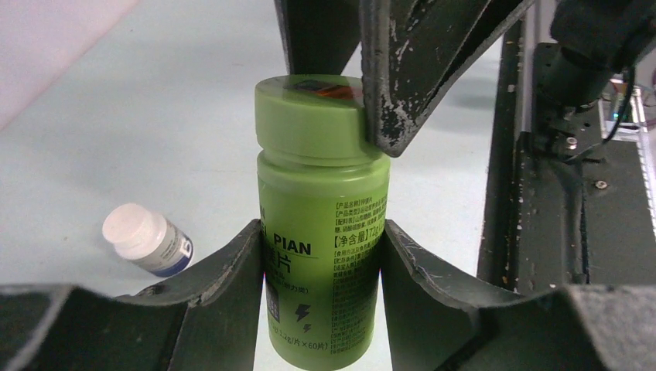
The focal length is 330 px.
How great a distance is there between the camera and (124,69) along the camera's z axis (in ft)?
1.859

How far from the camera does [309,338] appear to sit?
130 millimetres

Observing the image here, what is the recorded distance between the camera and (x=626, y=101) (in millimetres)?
362

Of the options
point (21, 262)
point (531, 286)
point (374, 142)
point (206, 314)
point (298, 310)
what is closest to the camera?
point (206, 314)

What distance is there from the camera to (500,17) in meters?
0.091

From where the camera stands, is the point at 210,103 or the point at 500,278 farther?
the point at 210,103

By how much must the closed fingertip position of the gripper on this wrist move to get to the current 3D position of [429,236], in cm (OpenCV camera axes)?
(10.5, 3.3, 19.6)

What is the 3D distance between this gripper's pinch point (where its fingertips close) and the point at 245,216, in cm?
25.1

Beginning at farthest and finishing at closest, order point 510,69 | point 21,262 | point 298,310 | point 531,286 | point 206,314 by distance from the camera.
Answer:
point 510,69, point 21,262, point 531,286, point 298,310, point 206,314

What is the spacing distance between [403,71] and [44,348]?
8.7 cm

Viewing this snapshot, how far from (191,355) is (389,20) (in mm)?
83

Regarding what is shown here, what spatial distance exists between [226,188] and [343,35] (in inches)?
12.09

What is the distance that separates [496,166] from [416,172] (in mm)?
95

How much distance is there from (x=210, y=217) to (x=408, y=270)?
0.337 m

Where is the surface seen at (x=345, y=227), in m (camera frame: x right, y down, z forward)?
(0.005, 0.014, 0.112)

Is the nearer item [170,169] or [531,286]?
[531,286]

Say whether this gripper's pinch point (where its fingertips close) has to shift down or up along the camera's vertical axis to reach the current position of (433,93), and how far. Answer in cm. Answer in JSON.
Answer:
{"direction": "up", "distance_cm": 4.6}

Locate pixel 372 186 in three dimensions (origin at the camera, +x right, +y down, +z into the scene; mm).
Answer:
(14, 0, 111)

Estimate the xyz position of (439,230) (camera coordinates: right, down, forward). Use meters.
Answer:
(0.114, 0.047, 0.348)

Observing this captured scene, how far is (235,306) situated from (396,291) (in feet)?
0.164

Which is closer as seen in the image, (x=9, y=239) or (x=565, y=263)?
(x=565, y=263)

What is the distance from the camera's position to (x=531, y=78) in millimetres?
440

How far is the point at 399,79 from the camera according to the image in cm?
8.9

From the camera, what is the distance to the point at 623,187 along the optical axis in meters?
0.344

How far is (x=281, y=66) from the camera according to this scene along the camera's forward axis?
52.1 centimetres

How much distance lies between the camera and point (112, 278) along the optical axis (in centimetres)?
35.8

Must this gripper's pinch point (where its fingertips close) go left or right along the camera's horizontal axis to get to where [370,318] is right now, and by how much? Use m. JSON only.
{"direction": "right", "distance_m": 0.019}
